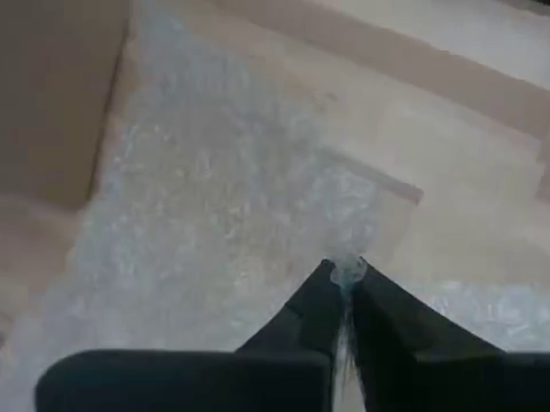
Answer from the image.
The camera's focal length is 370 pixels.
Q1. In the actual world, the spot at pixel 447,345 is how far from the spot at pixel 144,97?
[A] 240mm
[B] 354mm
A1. A

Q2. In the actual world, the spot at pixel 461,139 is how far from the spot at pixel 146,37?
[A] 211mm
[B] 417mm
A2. A

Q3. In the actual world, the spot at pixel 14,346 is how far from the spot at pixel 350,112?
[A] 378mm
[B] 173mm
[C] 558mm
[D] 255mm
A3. D

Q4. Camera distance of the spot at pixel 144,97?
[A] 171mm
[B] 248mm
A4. B

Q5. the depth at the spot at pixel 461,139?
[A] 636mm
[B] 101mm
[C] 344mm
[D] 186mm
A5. D

